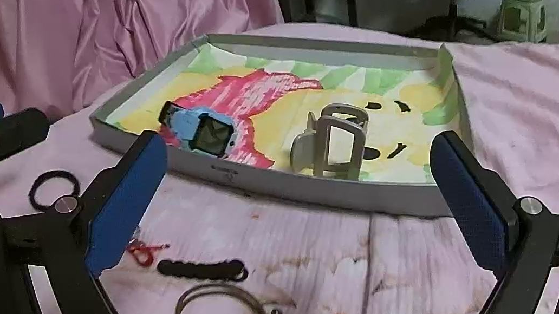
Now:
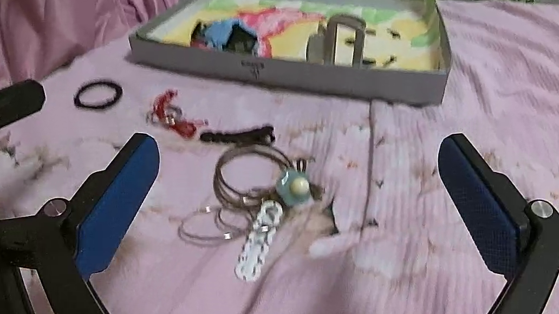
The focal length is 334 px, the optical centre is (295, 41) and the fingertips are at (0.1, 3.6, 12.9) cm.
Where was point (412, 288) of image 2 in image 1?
out of view
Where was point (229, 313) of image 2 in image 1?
out of view
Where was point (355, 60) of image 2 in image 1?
[352, 165]
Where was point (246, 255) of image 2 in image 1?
out of view
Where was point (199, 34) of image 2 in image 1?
[166, 120]
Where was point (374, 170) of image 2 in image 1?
out of view
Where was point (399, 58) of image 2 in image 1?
[409, 144]
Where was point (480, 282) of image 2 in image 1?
out of view
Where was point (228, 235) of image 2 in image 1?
out of view
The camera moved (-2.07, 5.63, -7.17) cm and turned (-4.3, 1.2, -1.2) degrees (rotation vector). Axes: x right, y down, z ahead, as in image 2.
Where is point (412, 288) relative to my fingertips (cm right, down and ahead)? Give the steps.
Same point in image 1: out of view, so can't triangulate
Estimated depth ≈ 11.9 cm
Right of the camera ≈ 5.6 cm
Down from the camera ≈ 11.8 cm
From the fingertips = (right, down, depth) - fingertips = (5.6, 11.8, 11.9) - (0.1, 3.6, 12.9) = (5.5, 8.2, -1.0) cm
Would closing now pinch that exact spot? no
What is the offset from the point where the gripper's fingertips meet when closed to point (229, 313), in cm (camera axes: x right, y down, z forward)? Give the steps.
Same point in image 1: out of view, so can't triangulate
Estimated depth ≈ 11.3 cm
Right of the camera ≈ -3.0 cm
Down from the camera ≈ 12.6 cm
From the fingertips = (right, down, depth) - fingertips = (-3.0, 12.6, 11.3) - (0.1, 3.6, 12.9) = (-3.1, 9.0, -1.6) cm
Would closing now pinch that exact spot? no
